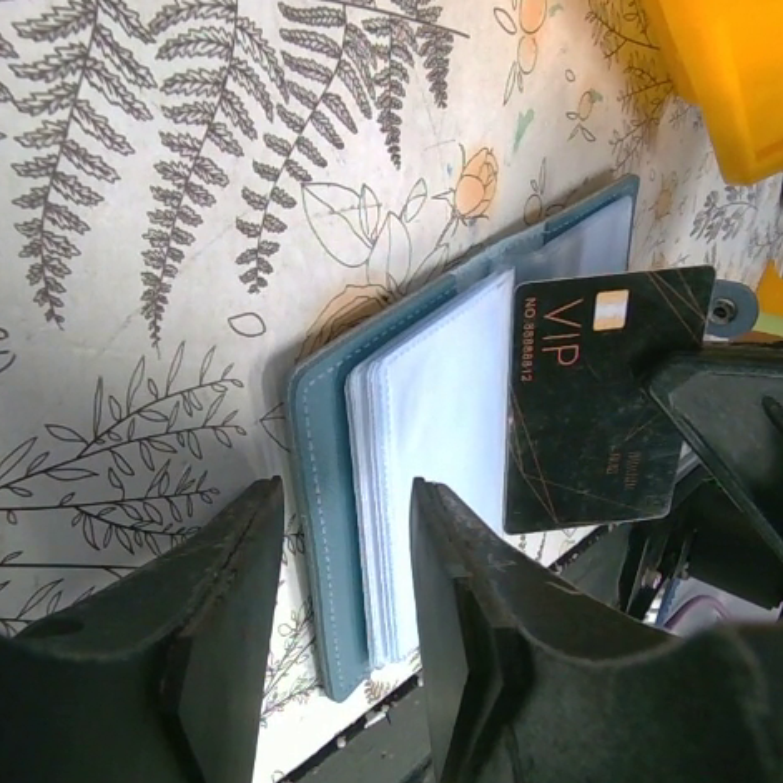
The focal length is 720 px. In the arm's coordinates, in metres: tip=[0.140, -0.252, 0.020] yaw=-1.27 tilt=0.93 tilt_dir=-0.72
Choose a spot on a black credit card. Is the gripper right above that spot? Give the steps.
Black credit card: pixel (595, 399)
Where the gripper would land: (323, 484)
Error right in the picture: about 0.090 m
Error up in the picture: about -0.004 m
Picture right, in the arm's axes = (cos(yaw), sin(yaw)) = (cos(-1.27), sin(-1.27)) = (0.296, -0.955)
Picture up, in the arm's axes = (-sin(yaw), cos(yaw)) = (0.955, 0.296)
Move = error right * picture right + error up * picture up = 0.090 * (0.296, -0.955) + (-0.004) * (0.955, 0.296) = (0.023, -0.087) m
Goal = tip + move = (0.140, -0.252) + (0.023, -0.087) = (0.163, -0.339) m
Distance to move = sqrt(0.023^2 + (-0.087)^2) = 0.090 m
Lined up (within 0.02 m)? 0.090 >= 0.02, so no
